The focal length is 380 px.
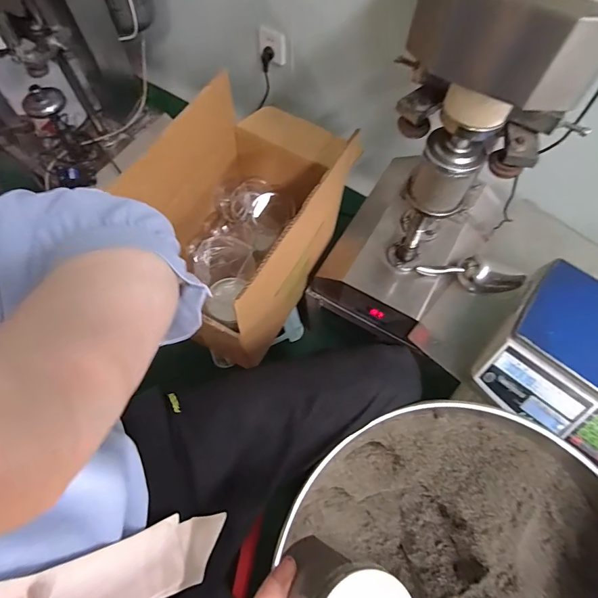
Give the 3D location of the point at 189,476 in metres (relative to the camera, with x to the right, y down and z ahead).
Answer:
(-0.129, 0.209, 0.449)

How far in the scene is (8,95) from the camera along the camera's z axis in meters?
1.216

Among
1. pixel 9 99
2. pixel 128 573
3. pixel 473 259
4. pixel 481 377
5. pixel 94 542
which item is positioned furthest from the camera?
pixel 9 99

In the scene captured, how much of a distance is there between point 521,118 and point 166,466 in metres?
0.642

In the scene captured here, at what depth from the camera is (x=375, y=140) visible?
3.988 ft

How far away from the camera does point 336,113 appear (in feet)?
4.074

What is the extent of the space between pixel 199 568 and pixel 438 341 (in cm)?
58.1

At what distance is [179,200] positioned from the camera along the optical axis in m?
0.764

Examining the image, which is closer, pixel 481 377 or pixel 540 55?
pixel 540 55

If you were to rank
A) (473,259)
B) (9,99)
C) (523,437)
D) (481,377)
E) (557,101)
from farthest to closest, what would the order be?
(9,99)
(473,259)
(481,377)
(523,437)
(557,101)

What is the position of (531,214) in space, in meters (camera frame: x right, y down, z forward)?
(0.553, -0.200, 0.908)

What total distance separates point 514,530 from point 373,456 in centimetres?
21.4

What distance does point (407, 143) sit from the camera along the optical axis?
3.912 ft

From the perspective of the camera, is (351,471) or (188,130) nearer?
(351,471)

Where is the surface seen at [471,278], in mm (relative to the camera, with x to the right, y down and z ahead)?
(359, -43, 794)

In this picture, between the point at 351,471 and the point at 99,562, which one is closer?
the point at 99,562

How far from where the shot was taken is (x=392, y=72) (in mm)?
1061

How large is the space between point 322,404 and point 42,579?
32.5cm

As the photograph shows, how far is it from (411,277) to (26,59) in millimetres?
1006

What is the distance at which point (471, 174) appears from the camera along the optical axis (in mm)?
548

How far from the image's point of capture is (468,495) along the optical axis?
54.7 cm

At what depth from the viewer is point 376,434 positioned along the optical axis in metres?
0.601

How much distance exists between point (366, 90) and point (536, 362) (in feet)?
2.958
